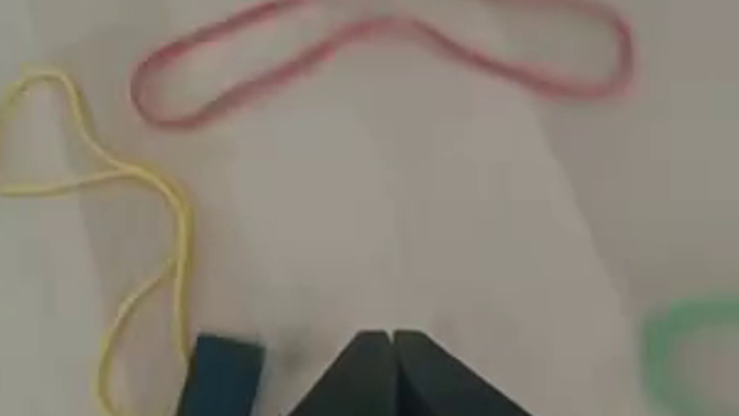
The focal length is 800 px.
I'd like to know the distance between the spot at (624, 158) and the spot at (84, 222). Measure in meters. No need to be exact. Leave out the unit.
0.16
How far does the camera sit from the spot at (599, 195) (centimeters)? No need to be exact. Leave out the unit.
23
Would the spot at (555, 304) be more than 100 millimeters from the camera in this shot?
yes
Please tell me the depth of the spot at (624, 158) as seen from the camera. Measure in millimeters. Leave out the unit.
232
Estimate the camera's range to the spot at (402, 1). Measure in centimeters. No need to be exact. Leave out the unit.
25
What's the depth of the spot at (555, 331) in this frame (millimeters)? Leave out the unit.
220
